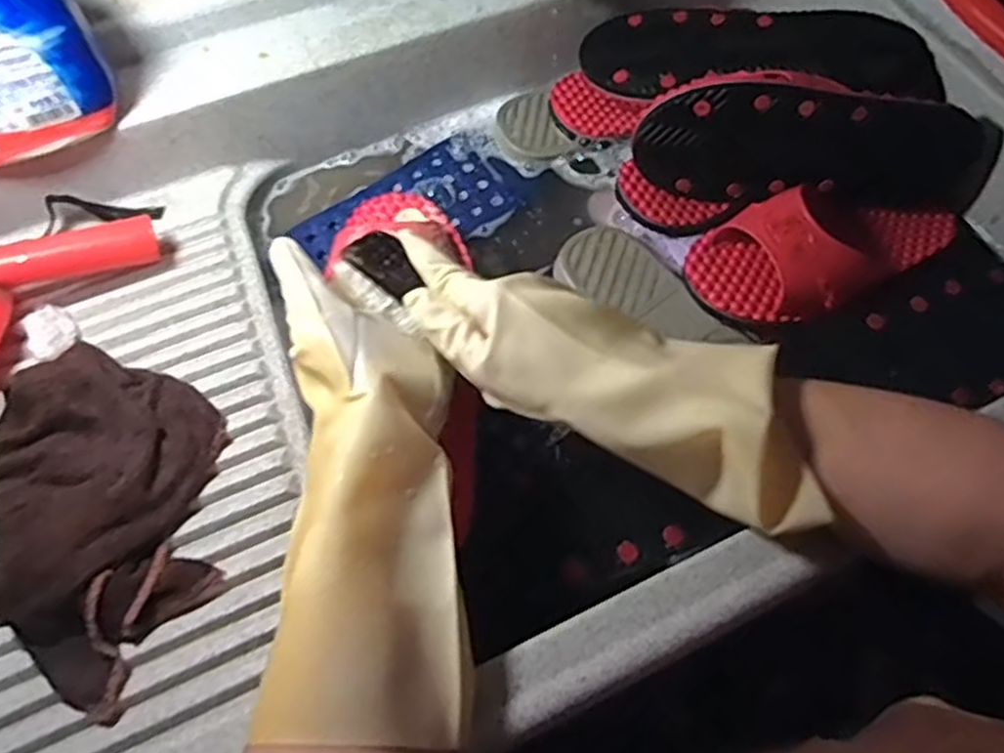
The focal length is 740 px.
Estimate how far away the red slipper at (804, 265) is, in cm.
55.8
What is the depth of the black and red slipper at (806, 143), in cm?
57.4
